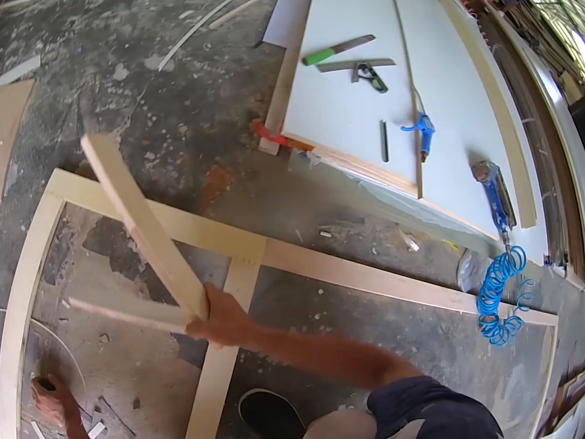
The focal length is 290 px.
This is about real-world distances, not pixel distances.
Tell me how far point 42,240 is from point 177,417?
1.549 ft

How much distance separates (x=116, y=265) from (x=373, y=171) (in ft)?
1.94

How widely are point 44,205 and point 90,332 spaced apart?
0.29m

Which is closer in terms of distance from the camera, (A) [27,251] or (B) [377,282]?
(A) [27,251]

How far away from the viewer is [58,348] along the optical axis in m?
0.41

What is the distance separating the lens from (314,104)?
0.58m

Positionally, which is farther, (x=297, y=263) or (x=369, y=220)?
(x=369, y=220)

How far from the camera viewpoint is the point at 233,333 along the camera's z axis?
394mm

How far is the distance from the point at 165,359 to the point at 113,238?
11.07 inches

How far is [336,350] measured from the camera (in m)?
0.39

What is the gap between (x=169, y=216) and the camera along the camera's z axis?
22.60 inches

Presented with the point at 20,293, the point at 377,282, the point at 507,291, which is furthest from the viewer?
the point at 507,291

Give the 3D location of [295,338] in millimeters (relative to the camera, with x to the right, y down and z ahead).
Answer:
(7, 176, 396)

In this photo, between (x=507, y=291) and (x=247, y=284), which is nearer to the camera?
(x=247, y=284)

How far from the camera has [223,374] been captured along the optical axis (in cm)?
49.5

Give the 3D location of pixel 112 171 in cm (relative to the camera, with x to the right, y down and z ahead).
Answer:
(-27.0, -7.3, 36.5)

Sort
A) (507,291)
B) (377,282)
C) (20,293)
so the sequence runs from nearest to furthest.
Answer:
(20,293), (377,282), (507,291)

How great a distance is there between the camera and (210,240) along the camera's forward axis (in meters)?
0.58

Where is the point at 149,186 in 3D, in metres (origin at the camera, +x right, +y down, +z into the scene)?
(-0.320, -0.075, 0.584)

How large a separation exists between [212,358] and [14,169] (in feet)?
2.21

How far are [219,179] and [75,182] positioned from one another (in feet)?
1.11

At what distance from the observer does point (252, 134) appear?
695 millimetres

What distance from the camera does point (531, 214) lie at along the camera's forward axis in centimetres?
72.1
